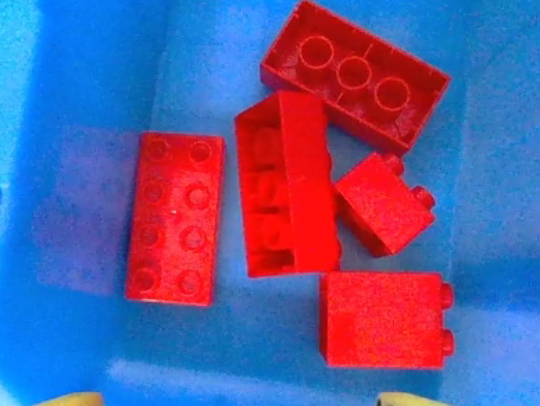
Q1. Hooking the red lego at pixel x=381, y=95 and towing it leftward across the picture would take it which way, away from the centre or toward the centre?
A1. Toward the centre

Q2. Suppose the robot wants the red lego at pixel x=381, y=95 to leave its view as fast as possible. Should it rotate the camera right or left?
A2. Left

